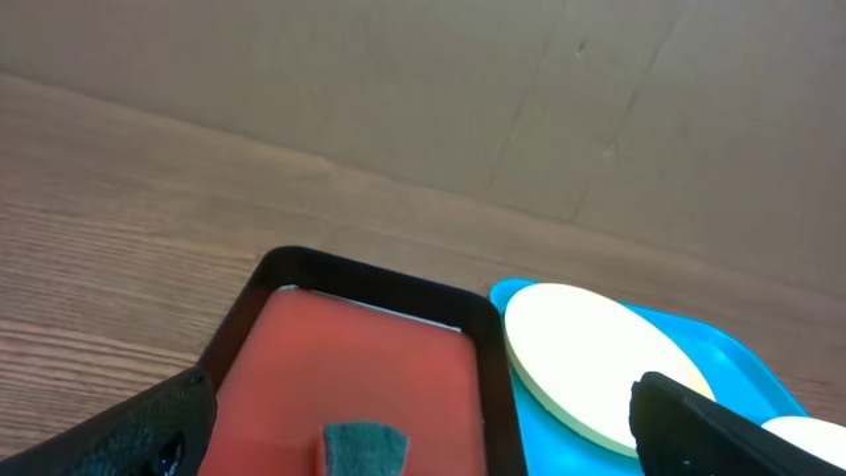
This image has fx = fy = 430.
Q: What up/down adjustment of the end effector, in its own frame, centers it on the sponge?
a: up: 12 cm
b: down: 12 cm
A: b
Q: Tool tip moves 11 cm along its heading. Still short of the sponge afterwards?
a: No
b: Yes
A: a
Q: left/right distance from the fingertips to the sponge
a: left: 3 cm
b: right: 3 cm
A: a
